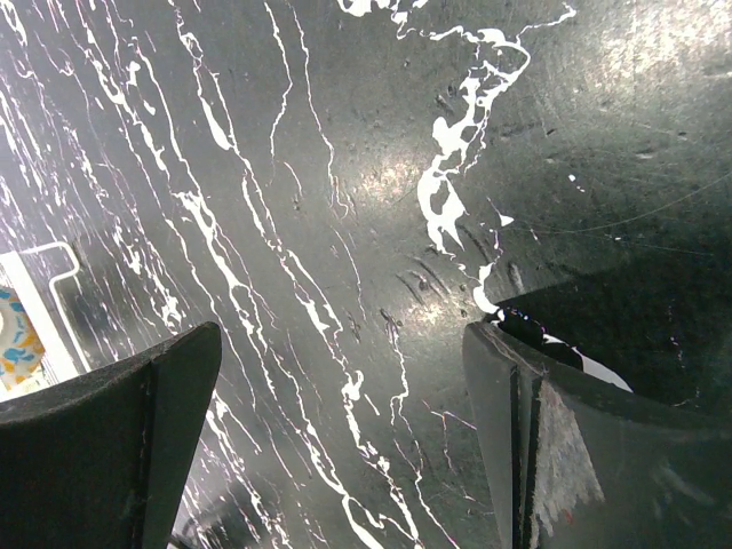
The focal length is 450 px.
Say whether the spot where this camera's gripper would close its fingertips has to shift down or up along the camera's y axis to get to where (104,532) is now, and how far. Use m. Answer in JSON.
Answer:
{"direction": "down", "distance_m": 0.029}

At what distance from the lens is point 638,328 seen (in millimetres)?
117

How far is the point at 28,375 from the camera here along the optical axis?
17.18 inches

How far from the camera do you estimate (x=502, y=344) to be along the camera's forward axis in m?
0.118

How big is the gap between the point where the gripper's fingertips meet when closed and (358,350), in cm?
5.2

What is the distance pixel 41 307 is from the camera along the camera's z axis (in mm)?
415

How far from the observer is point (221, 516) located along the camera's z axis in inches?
16.99

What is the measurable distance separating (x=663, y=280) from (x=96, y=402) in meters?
0.125

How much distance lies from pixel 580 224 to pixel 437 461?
0.392ft

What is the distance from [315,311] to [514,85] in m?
0.130

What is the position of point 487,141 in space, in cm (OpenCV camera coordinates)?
(3.4, -3.9, 12.6)

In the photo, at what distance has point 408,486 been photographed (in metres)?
0.210

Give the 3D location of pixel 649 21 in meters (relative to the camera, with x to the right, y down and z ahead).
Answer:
(0.059, -0.054, 0.094)

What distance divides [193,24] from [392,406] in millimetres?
189

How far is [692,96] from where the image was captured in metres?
0.093

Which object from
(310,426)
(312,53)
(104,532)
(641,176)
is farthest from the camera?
(310,426)

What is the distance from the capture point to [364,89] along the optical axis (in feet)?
0.484

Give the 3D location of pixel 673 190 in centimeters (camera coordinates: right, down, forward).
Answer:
(7.0, -2.0, 10.1)

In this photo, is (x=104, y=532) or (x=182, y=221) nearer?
(x=104, y=532)

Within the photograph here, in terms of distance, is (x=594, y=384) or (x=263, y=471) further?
(x=263, y=471)

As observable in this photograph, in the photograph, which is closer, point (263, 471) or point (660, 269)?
point (660, 269)

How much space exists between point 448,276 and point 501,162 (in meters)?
0.042

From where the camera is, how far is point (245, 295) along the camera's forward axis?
24.8cm

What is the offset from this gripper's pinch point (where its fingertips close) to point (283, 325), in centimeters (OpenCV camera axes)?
(-3.5, 0.7, 8.4)

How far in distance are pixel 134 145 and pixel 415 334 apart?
218 millimetres

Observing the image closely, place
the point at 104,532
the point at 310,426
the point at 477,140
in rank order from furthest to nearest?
the point at 310,426, the point at 477,140, the point at 104,532

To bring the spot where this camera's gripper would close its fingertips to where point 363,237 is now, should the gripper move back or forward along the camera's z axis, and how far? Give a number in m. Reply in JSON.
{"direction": "forward", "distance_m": 0.022}
